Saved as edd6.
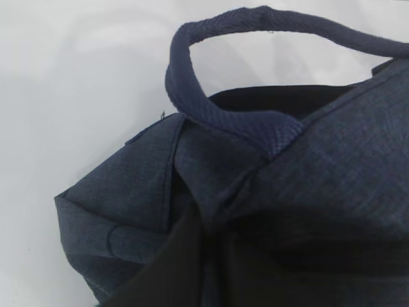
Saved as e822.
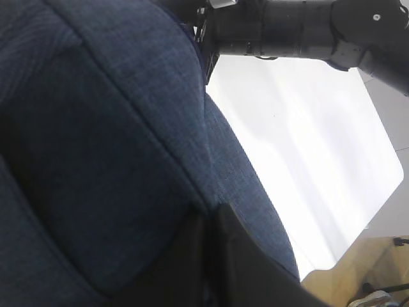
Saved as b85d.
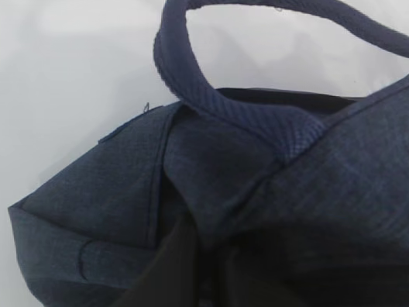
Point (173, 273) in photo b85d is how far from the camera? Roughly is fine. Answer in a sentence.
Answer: The depth is 83 millimetres.
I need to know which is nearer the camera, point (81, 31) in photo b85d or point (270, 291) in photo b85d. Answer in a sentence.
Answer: It looks like point (270, 291) in photo b85d is nearer.
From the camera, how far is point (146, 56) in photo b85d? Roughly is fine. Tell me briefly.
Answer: Depth: 324 millimetres.
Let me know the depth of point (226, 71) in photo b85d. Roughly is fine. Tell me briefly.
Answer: Looks like 347 millimetres.
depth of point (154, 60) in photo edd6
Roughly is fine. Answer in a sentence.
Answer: It's 334 millimetres away.
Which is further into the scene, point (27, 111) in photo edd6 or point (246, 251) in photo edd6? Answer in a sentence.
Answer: My answer is point (27, 111) in photo edd6.
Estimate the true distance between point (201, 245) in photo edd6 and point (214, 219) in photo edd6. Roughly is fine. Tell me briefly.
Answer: approx 12 millimetres
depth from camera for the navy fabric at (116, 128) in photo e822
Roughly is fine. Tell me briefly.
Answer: Looks like 105 millimetres.
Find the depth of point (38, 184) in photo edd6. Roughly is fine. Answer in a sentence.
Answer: Point (38, 184) in photo edd6 sits about 250 millimetres away.
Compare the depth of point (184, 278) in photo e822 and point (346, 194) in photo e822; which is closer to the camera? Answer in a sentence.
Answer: Point (184, 278) in photo e822 is closer.
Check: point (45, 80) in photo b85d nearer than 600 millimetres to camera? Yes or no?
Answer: yes
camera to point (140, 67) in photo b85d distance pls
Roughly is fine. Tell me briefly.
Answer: 319 millimetres.
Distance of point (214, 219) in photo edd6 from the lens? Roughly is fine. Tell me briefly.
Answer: Roughly 100 millimetres from the viewpoint.
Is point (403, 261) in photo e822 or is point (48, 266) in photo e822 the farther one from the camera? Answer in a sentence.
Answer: My answer is point (403, 261) in photo e822.
